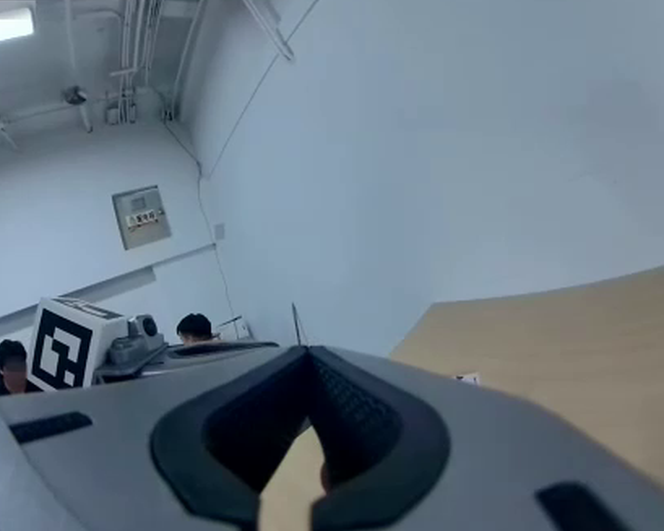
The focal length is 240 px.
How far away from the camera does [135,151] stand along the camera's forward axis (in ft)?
5.857

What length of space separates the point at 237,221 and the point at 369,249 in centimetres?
123.4

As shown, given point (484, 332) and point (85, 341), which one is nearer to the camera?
point (85, 341)

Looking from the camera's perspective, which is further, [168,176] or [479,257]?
[168,176]

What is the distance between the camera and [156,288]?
1911 millimetres

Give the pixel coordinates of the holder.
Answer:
(471,380)

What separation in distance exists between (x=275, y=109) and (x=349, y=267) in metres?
0.902

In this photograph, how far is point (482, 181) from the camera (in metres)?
0.655

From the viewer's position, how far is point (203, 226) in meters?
2.158

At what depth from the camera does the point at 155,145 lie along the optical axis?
74.83 inches

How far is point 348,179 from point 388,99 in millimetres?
356

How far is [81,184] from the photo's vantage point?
148.2 centimetres

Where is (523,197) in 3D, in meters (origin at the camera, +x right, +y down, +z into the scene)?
(0.544, -0.175, 0.594)

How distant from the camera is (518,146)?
546 mm

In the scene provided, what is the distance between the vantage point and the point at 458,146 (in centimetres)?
65.8

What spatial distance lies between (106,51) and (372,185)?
239.1 cm

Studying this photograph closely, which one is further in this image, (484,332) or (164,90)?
(164,90)

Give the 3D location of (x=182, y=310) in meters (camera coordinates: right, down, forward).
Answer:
(-1.362, 0.452, 2.032)
